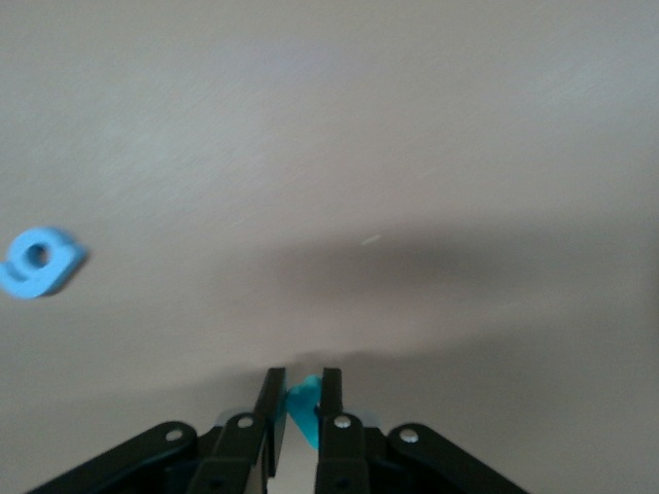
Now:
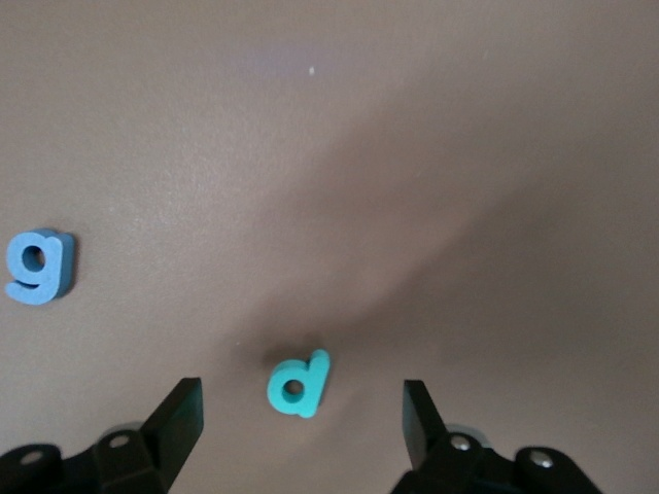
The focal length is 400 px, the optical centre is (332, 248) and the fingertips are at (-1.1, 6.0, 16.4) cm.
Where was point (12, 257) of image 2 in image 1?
[17, 245]
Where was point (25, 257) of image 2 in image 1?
[30, 251]
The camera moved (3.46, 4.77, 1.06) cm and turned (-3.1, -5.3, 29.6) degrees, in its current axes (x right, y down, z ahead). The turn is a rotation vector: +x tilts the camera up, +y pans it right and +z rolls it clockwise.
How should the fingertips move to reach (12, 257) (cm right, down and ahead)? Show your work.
Same point in image 1: (17, 245)
Lens distortion: small
With the camera's turn undone = (17, 245) rotated by (3.1, 5.3, -29.6) degrees = (105, 361)
Parallax in y = 361 - 257 = 104 px
Pixels from centre = 361 - 248 = 113 px
Depth = (focal length * move down - pixels from centre * move ahead) / parallax = (400 * 4.77 - 113 * 1.06) / 104 = (1908 - 119.78) / 104 = 1788.22 / 104 = 17.2 cm
Right of the camera = (x - centre x) * depth / focal length = (12 - 332) * 17.2 / 400 = -13.8 cm
Down from the camera = (y - centre y) * depth / focal length = (257 - 248) * 17.2 / 400 = 0.4 cm
Offset = (right, down, depth) - fingertips = (-13.8, 0.4, 17.2) - (-1.1, 6.0, 16.4) = (-12.7, -5.6, 0.8) cm
Between the fingers? no
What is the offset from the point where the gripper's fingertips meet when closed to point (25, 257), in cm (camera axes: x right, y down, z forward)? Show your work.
Same point in image 1: (30, 251)
Lens distortion: small
With the camera's turn undone = (30, 251) rotated by (3.1, 5.3, -29.6) degrees = (117, 361)
Parallax in y = 361 - 257 = 104 px
Pixels from centre = 361 - 248 = 113 px
Depth = (focal length * move down - pixels from centre * move ahead) / parallax = (400 * 4.77 - 113 * 1.06) / 104 = (1908 - 119.78) / 104 = 1788.22 / 104 = 17.2 cm
Right of the camera ≈ -13.4 cm
Down from the camera ≈ 0.4 cm
Offset = (right, down, depth) - fingertips = (-13.4, 0.4, 17.2) - (-1.1, 6.0, 16.4) = (-12.3, -5.6, 0.8) cm
Between the fingers? no
